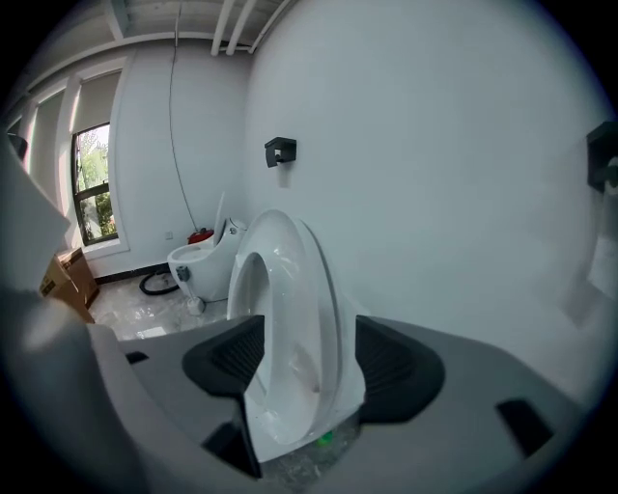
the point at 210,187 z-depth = 135.8 centimetres
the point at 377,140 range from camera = 33.1 centimetres
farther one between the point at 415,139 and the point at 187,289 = the point at 187,289
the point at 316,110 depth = 46.9 centimetres
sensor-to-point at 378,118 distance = 30.5 centimetres
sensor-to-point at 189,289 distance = 84.8 centimetres
